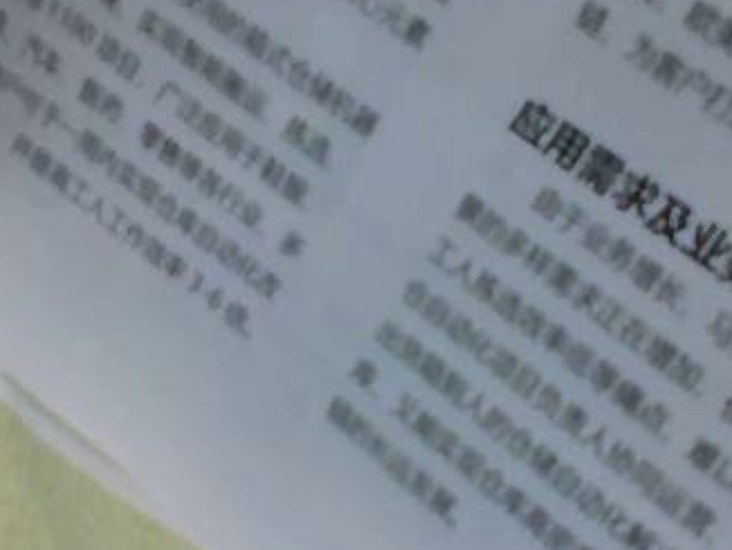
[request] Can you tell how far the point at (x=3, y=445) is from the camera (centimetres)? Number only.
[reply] 16.8
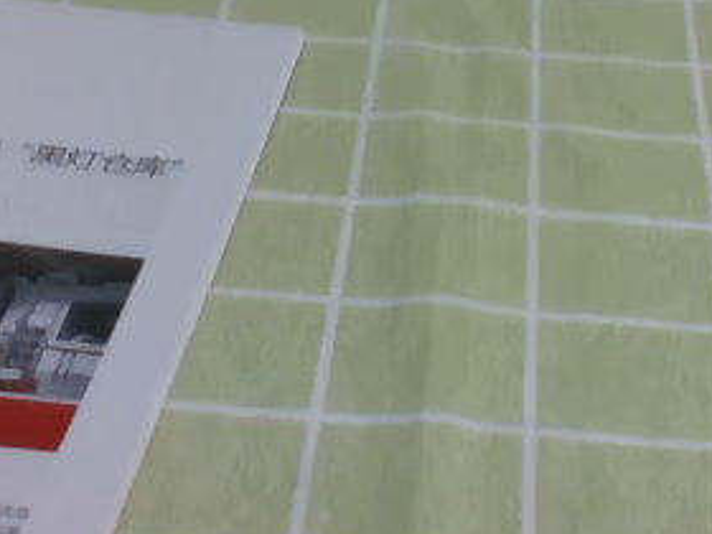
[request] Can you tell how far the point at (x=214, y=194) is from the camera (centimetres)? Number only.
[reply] 41.0
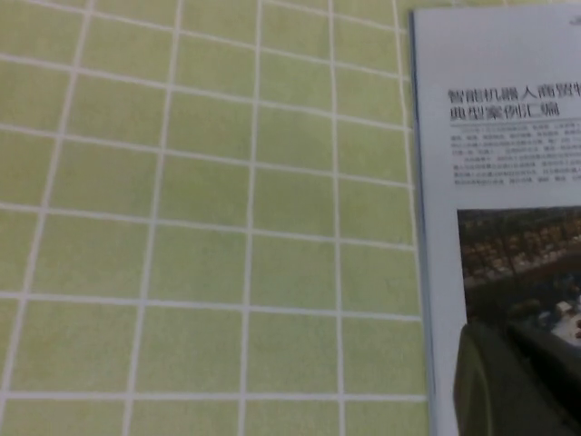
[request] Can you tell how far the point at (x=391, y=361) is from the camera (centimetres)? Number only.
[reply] 29.8
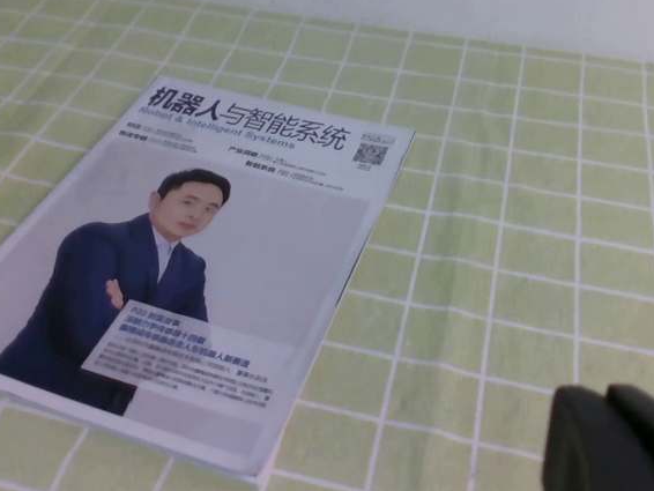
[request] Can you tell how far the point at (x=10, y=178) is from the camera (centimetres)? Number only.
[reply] 48.9
